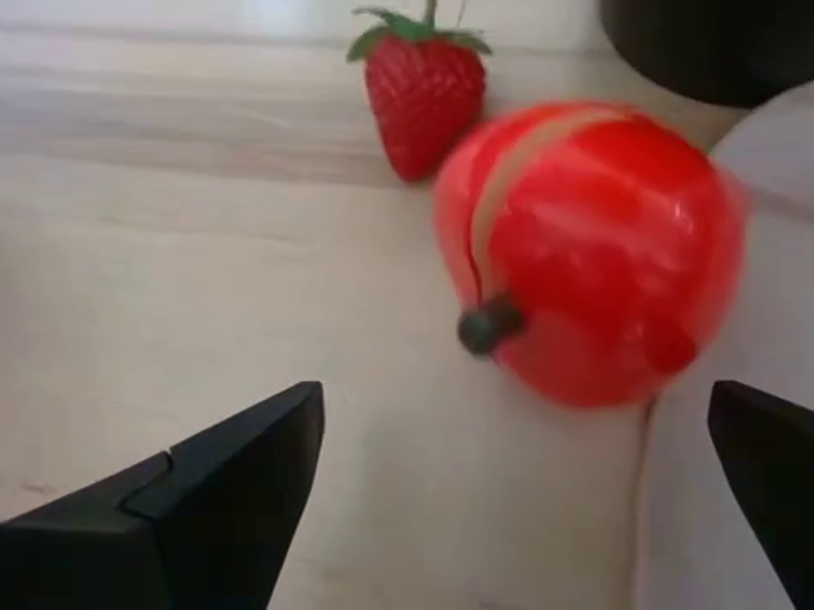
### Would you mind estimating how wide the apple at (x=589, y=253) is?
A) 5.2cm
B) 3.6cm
A)

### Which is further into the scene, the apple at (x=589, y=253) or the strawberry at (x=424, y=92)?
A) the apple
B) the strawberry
B)

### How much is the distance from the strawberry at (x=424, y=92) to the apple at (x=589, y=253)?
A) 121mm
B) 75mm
B)

